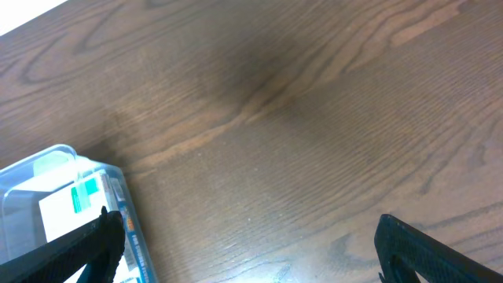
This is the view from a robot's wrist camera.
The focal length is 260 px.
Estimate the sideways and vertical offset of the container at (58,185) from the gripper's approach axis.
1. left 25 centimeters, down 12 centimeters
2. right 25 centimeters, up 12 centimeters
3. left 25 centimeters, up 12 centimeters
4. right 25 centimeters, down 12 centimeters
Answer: 1. left 25 centimeters, down 12 centimeters
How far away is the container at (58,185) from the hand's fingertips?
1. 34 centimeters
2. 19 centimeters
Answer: 1. 34 centimeters
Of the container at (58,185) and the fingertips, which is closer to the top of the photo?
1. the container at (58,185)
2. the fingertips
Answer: 1. the container at (58,185)
